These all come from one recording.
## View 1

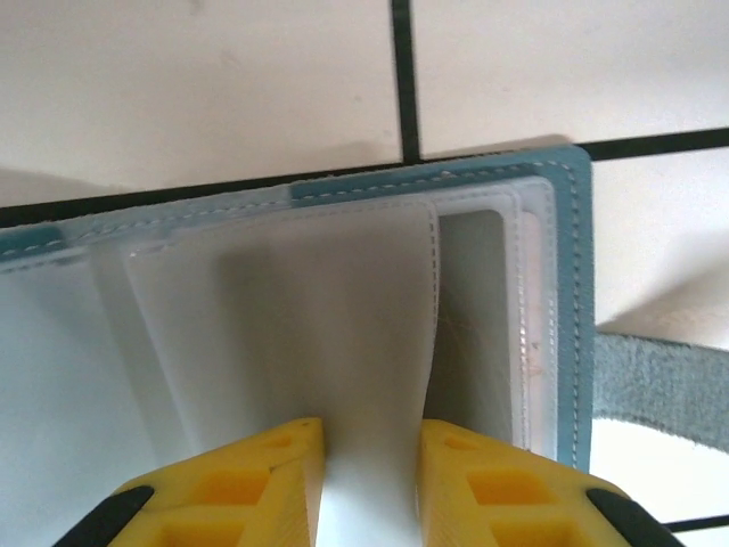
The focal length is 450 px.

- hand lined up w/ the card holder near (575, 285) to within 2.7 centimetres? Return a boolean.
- false
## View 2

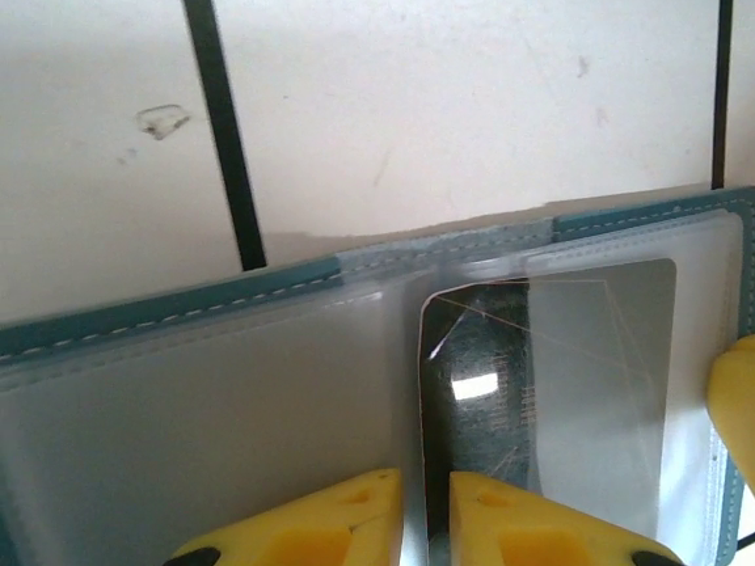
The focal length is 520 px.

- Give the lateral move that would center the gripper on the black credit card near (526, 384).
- 2.0 centimetres right
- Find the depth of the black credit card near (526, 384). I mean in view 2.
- 10.3 centimetres
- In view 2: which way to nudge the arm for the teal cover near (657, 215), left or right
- right
